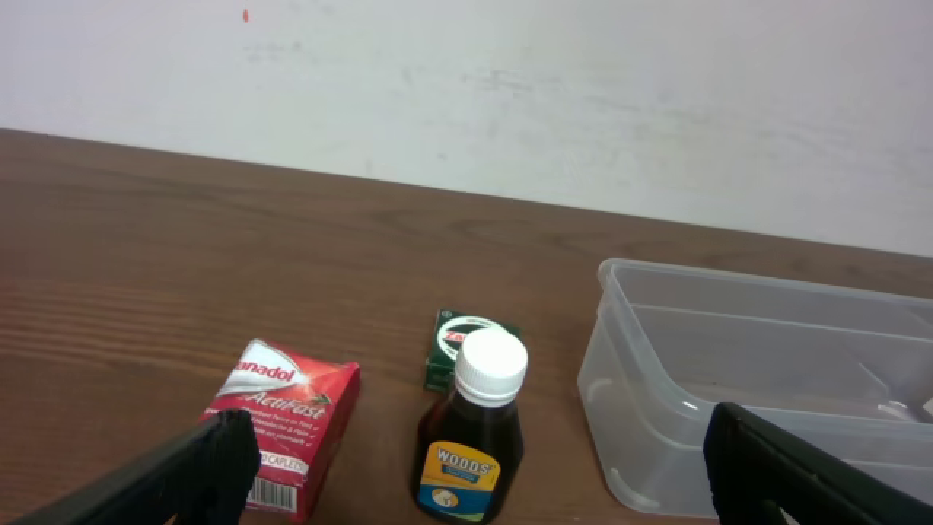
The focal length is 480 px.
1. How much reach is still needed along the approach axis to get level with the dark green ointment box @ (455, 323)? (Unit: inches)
8.6 inches
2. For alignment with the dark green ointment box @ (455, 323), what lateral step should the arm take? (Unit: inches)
left by 0.4 inches
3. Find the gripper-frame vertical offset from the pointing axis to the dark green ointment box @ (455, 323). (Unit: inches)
down by 4.6 inches
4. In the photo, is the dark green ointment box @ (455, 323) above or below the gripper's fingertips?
above
